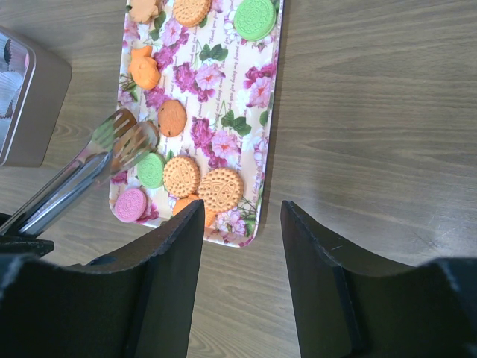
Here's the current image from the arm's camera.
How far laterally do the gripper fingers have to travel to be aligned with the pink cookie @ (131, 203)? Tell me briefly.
137 mm left, roughly.
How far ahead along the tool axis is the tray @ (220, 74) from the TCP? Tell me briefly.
The tray @ (220, 74) is 211 mm ahead.
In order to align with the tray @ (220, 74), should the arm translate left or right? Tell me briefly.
Should be left.
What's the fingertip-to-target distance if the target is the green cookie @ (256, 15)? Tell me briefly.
Around 236 mm, I'd say.
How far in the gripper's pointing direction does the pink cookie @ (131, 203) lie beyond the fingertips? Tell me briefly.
Something like 127 mm.
